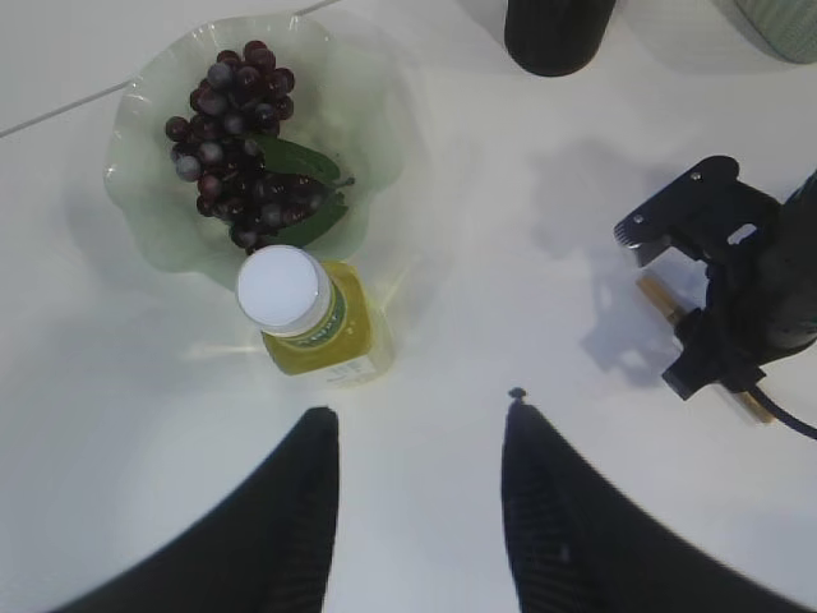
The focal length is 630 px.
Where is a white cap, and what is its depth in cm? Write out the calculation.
Location: (282, 287)
Edges: (246, 260), (321, 320)
Size in the image = √((321 − 246)² + (320 − 260)²) = 96 px
True size ≈ 4.3 cm
Depth = focal length × true size / size in the image = 630 × 4.3 / 96 = 28.2 cm
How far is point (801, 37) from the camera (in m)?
0.477
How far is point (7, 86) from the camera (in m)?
0.552
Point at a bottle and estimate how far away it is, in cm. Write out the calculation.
Location: (322, 331)
Edges: (266, 344), (361, 287)
Size in the image = √((361 − 266)² + (344 − 287)²) = 111 px
True size ≈ 6.0 cm
Depth = focal length × true size / size in the image = 630 × 6.0 / 111 = 34.1 cm
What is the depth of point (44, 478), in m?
0.471
